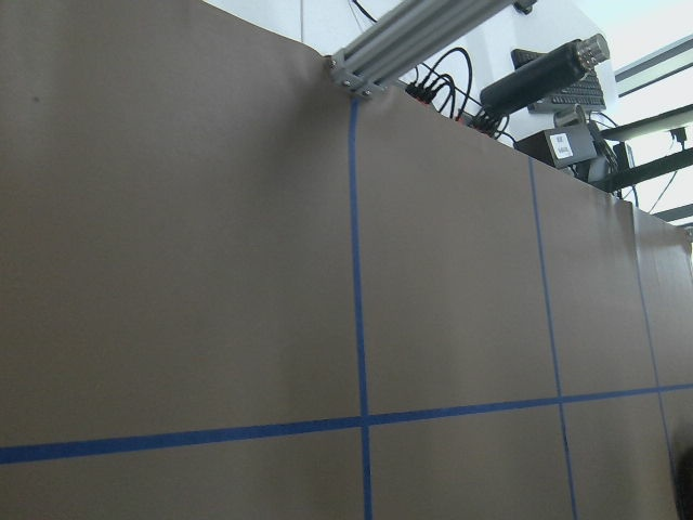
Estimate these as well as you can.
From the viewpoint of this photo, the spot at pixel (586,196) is 40.6 in away.
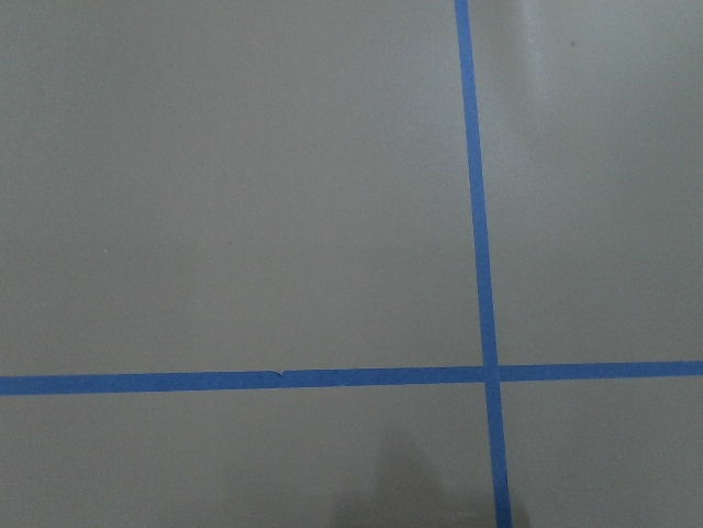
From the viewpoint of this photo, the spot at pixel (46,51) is 12.6 in away.
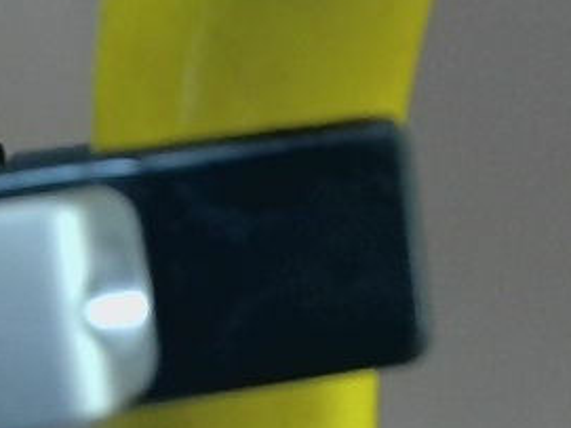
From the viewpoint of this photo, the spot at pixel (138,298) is 3.6 in away.
